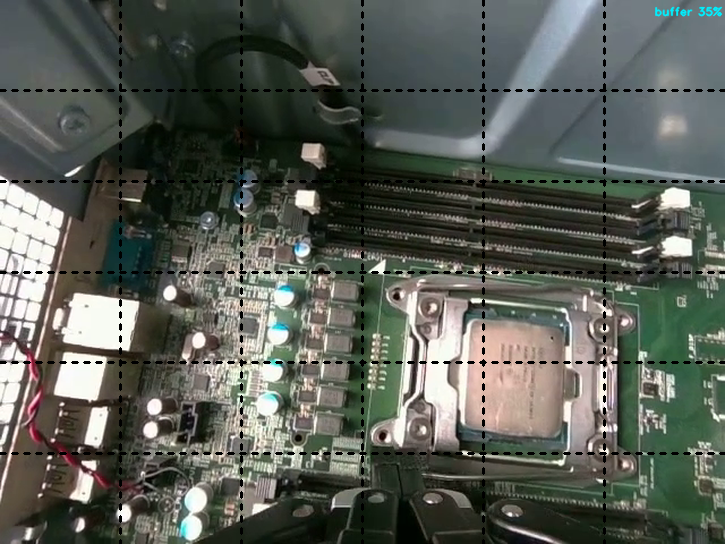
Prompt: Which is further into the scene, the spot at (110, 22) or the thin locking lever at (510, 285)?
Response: I'd go with the thin locking lever at (510, 285).

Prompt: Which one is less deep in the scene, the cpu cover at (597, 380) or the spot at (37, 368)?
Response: That's the spot at (37, 368).

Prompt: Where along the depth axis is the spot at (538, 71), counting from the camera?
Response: Roughly 14.2 cm.

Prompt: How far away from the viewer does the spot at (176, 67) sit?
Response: The depth is 15.1 cm.

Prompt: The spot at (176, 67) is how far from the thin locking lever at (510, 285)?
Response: ~14.7 cm

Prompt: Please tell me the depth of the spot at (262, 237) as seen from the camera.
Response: 18.7 cm.

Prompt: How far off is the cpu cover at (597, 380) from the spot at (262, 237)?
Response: Best guess: 14.6 cm.

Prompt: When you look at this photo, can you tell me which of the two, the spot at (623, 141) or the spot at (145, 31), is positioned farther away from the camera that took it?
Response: It would be the spot at (623, 141).

